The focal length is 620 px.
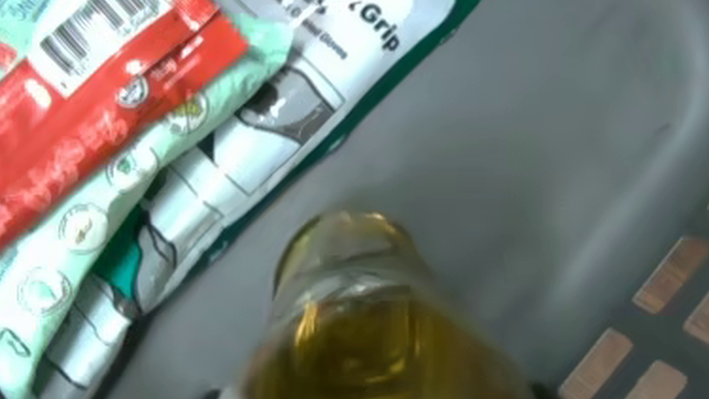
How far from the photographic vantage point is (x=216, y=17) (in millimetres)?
142

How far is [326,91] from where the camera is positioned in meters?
0.170

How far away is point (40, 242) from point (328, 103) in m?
0.080

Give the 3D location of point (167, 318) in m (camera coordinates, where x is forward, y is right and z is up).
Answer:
(0.188, -0.056, -0.036)

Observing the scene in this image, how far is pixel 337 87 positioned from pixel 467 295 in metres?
0.077

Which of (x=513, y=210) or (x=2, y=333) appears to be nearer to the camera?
(x=2, y=333)

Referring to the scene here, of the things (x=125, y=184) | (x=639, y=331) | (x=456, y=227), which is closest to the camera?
(x=125, y=184)

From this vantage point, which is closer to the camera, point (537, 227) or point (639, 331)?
point (639, 331)

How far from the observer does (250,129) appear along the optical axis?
0.166 m

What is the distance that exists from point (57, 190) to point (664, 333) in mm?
158

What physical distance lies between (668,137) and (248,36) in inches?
5.23

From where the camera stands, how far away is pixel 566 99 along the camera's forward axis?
189 mm

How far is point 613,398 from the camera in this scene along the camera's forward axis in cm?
16.3

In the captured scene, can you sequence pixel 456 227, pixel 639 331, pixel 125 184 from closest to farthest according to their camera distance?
pixel 125 184 → pixel 639 331 → pixel 456 227

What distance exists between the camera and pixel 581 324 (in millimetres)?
190

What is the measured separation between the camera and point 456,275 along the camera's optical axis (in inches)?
7.59

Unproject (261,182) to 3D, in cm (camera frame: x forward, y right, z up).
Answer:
(17.2, -2.5, 0.5)

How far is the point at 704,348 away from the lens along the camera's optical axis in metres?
0.148

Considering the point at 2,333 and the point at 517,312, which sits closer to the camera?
the point at 2,333

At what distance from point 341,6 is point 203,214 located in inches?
2.68

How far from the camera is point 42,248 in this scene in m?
0.147

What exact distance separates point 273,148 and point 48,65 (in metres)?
0.057

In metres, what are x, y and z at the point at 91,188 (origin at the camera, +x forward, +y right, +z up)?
(0.146, -0.061, 0.003)
